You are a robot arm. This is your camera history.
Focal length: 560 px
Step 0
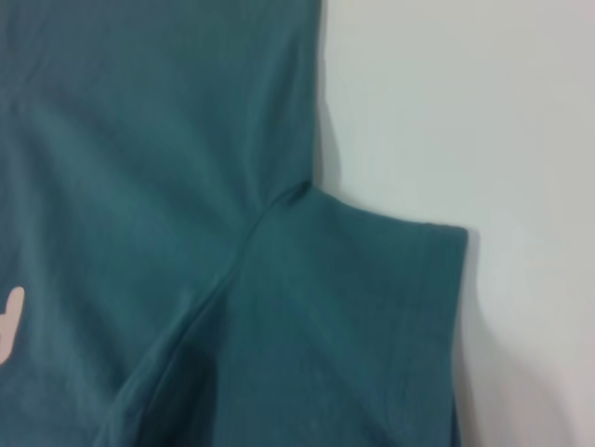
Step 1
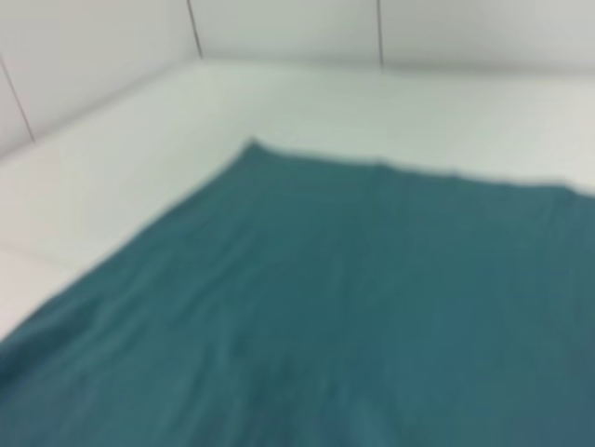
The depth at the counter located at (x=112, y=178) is 664 millimetres.
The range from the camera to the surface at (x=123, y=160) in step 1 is 703 millimetres.
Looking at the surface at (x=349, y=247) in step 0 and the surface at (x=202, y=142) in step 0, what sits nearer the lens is the surface at (x=349, y=247) in step 0.
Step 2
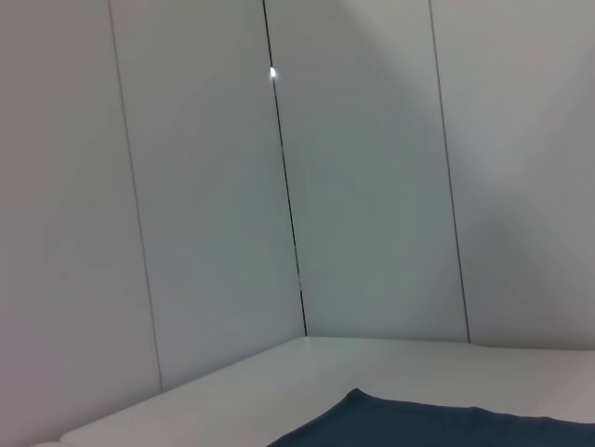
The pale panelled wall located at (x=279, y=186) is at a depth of 1226 millimetres.
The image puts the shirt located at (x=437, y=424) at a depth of 669 millimetres.
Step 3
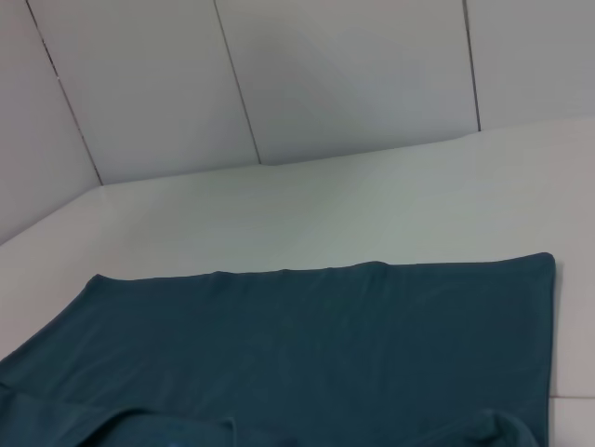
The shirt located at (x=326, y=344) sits 478 millimetres from the camera.
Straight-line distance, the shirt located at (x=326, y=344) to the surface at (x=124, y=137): 789 millimetres.
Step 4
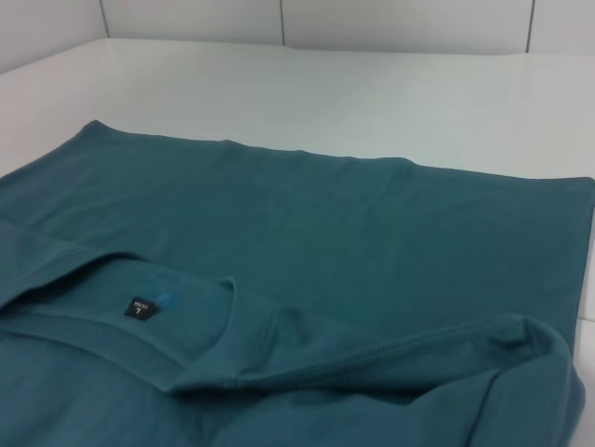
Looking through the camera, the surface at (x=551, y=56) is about 805 millimetres away.
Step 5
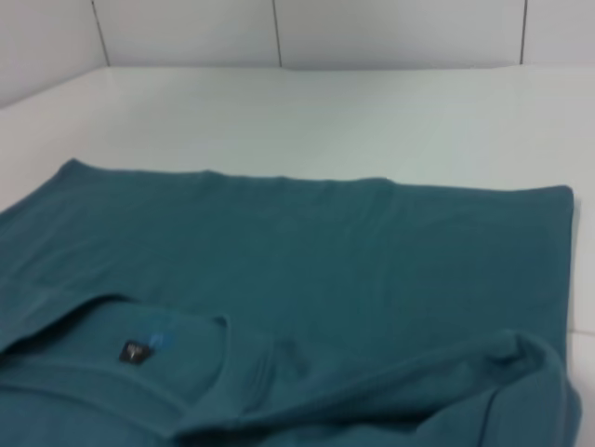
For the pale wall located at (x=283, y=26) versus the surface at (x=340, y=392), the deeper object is the pale wall located at (x=283, y=26).
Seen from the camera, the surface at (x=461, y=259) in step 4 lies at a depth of 396 millimetres.
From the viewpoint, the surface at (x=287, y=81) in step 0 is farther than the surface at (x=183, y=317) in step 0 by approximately 56 millimetres.
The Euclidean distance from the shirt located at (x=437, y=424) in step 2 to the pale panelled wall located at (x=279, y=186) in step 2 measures 675 millimetres.
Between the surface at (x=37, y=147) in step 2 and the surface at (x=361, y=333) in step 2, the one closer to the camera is the surface at (x=37, y=147) in step 2.
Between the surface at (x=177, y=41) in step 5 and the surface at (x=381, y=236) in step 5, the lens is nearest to the surface at (x=381, y=236) in step 5.
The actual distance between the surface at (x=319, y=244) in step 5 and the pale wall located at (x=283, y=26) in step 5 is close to 589 millimetres.
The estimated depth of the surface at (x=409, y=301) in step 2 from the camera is 1082 millimetres.
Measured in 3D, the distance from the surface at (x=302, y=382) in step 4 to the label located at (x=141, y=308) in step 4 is 125 millimetres.
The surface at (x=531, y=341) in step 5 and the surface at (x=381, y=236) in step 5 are 181 millimetres apart.
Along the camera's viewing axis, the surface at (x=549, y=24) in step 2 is 876 millimetres out.
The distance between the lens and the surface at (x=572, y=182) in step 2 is 882 millimetres.
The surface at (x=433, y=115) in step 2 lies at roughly 1010 millimetres from the camera.
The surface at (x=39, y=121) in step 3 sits 1067 millimetres from the camera.
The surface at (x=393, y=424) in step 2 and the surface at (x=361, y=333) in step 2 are 477 millimetres apart.
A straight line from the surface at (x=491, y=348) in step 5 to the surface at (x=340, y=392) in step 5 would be 85 millimetres long.
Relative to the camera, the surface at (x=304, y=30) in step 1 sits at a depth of 939 millimetres.
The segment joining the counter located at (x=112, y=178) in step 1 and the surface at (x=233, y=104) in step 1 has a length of 224 millimetres.
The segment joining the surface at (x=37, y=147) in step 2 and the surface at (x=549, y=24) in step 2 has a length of 796 millimetres.
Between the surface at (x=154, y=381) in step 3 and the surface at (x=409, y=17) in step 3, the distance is 631 millimetres.
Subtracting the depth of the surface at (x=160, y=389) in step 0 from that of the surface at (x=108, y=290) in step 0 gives 48 millimetres.
